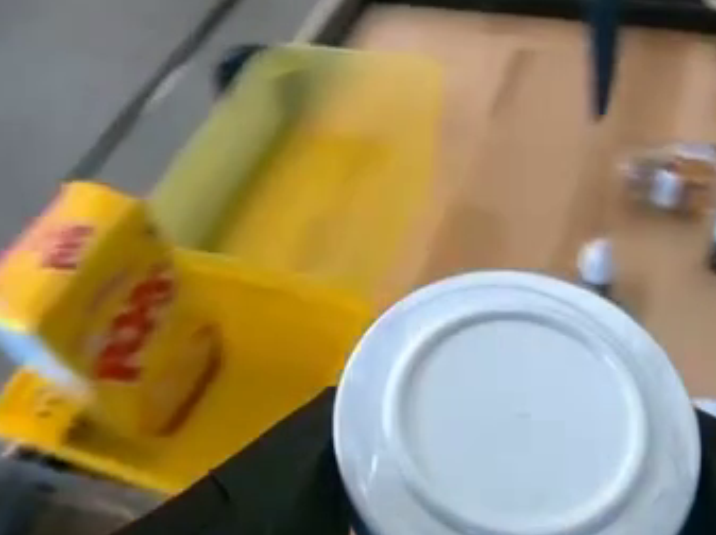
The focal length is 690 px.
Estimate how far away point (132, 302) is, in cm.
30.5
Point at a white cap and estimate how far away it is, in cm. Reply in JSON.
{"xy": [515, 421], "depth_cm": 8.3}
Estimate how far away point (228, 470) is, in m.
0.076
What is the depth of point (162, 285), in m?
0.320
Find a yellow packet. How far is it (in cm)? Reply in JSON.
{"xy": [122, 325], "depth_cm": 30.1}
